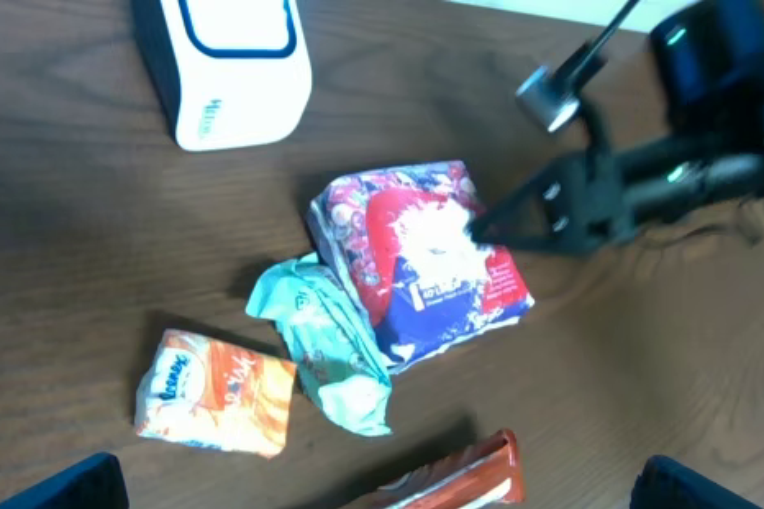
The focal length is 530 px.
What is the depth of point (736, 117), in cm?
33.1
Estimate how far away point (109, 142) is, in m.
0.321
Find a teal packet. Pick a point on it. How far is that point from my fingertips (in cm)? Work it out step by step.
Where the fingertips would meet: pixel (370, 484), depth ≈ 9.5 cm
Teal packet: pixel (300, 301), depth ≈ 29.9 cm
Ahead = object depth − fingertip depth = 29.9 − 9.5 = 20.4 cm
Right of the fingertips ≈ -4.1 cm
Down from the fingertips ≈ -3.1 cm
Straight-line distance = √(ahead² + right² + down²) = √(20.4² + (-4.1)² + (-3.1)²) = 21.0 cm
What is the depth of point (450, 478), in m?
0.315
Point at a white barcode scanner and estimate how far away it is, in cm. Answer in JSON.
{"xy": [220, 46], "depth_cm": 30.7}
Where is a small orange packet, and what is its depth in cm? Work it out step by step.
Position in the image: (213, 394)
Opposite edges: (142, 379), (289, 408)
Size in the image = √((289 − 142)² + (408 − 379)²) = 150 px
Real size ≈ 7.5 cm
Depth = focal length × real size / size in the image = 530 × 7.5 / 150 = 26.5 cm
